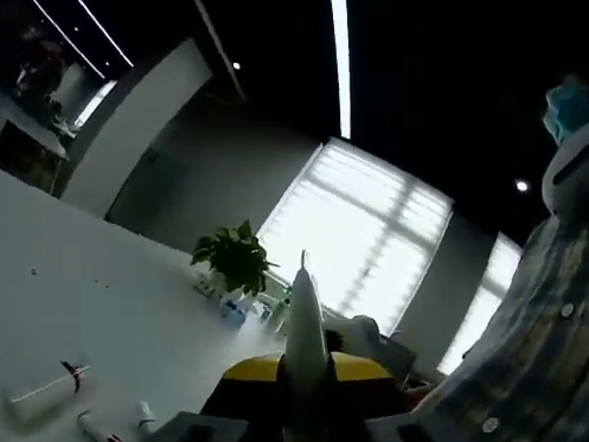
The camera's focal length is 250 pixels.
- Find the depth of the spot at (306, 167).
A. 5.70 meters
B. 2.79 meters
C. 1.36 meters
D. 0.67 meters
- B
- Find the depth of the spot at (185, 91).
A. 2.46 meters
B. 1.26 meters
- A
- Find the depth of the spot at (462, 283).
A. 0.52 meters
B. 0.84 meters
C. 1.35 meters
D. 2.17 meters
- D
